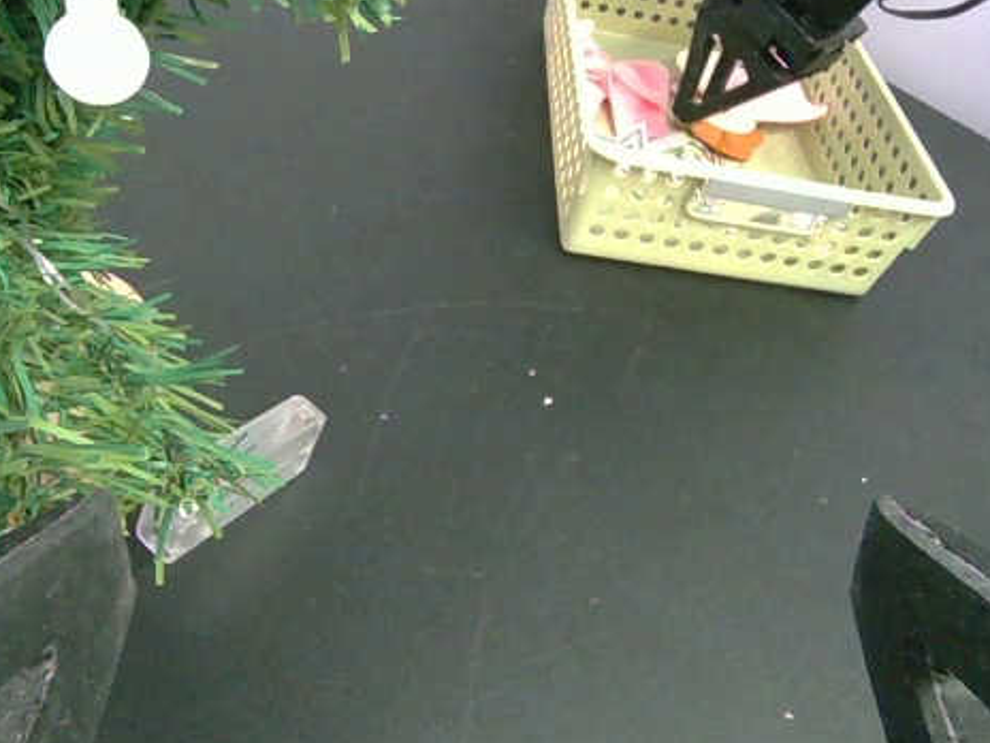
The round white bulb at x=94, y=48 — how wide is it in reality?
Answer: 0.6 inches
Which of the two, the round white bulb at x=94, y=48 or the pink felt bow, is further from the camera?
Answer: the pink felt bow
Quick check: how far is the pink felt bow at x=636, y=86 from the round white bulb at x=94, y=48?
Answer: 20.0 inches
